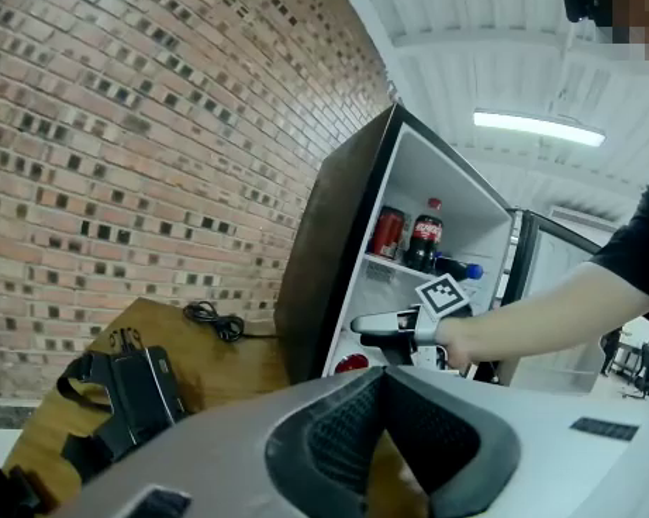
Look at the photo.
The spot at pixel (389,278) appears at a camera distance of 56 centimeters.
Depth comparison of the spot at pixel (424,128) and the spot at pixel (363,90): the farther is the spot at pixel (363,90).
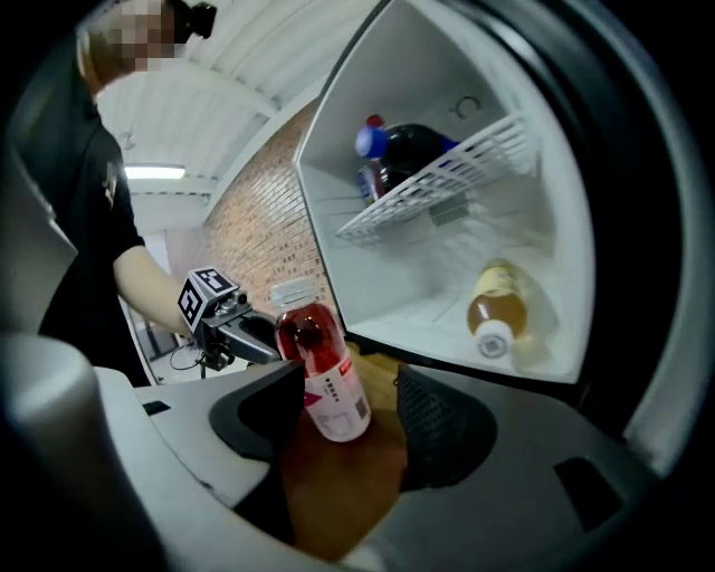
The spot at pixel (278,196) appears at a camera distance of 153 centimeters.
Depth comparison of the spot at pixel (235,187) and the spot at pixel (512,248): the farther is the spot at pixel (235,187).
